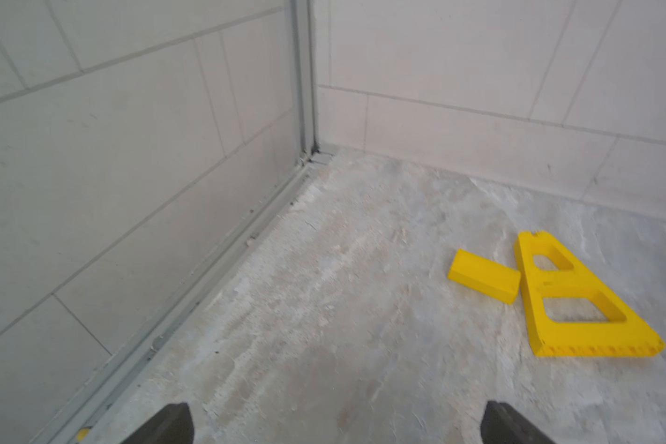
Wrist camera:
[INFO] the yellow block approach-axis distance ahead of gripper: 0.177 m
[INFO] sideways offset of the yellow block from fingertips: right: 0.132 m
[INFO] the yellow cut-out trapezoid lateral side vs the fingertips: right
